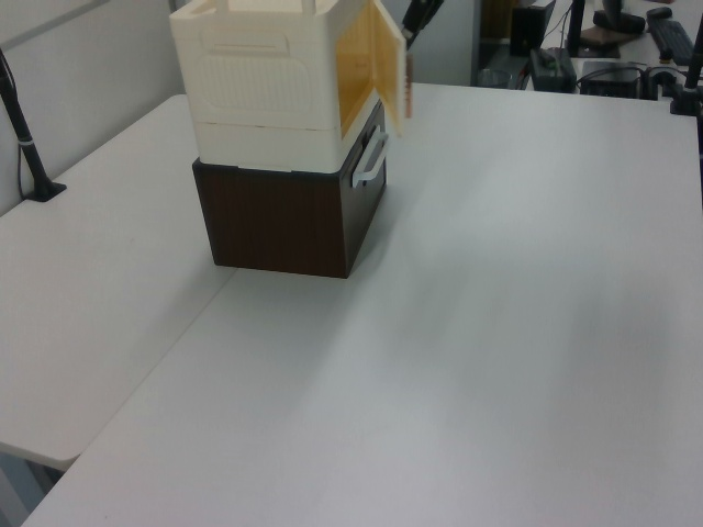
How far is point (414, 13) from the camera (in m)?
0.989
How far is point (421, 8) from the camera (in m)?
0.975
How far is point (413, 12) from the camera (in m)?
0.989
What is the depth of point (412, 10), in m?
0.987
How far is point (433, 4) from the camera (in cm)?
100.7
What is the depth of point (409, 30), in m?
1.032
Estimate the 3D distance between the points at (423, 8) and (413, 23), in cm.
4.2
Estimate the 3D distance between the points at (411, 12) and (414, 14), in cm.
0.6
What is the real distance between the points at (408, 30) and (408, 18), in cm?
3.1
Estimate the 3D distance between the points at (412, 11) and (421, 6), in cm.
2.0
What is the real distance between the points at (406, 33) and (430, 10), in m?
0.050
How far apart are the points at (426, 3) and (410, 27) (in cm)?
5.6
